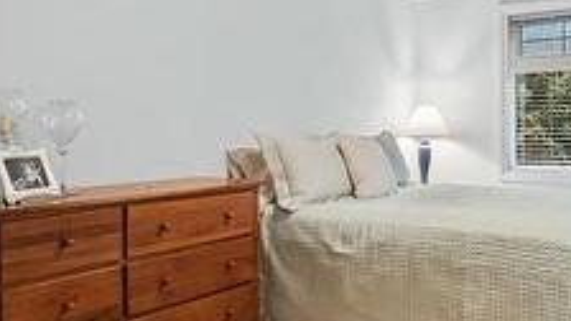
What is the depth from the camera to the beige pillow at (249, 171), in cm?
352.5
